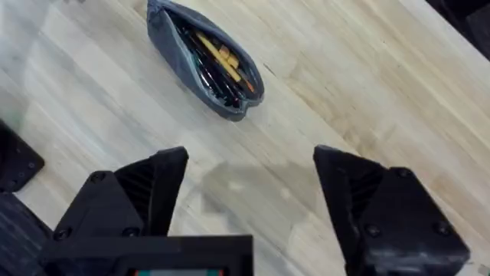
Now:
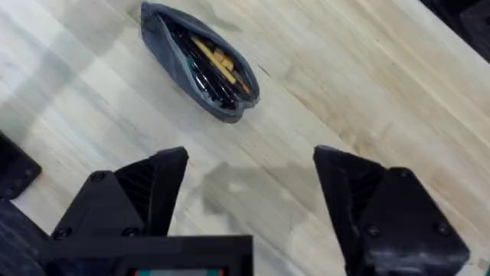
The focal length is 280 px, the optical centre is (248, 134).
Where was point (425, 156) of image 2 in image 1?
[428, 159]
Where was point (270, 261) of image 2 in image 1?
[270, 260]
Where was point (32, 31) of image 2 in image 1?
[38, 24]
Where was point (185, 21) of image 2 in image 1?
[191, 18]
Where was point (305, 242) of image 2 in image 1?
[306, 242]
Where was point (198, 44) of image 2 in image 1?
[204, 42]
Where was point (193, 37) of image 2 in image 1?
[199, 35]
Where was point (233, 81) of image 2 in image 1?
[238, 79]
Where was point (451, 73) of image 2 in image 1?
[457, 76]
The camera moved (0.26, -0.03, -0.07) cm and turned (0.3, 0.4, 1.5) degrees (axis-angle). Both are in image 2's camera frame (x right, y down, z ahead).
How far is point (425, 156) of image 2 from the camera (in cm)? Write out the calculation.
Match in image 1: (428, 159)
Lens distortion: small
With the camera's turn undone = (428, 159) rotated by (-0.3, -0.4, -1.5) degrees = (426, 156)
Disparity in x = 426 - 425 = 1 px, too small to triangulate
Depth by eye ≈ 52.0 cm
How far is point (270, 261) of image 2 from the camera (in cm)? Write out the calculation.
Match in image 1: (270, 260)
Lens distortion: small
With the camera's turn undone = (270, 260) rotated by (-0.3, -0.4, -1.5) degrees = (271, 261)
Disparity in x = 271 - 270 = 1 px, too small to triangulate
Depth by eye ≈ 48.2 cm
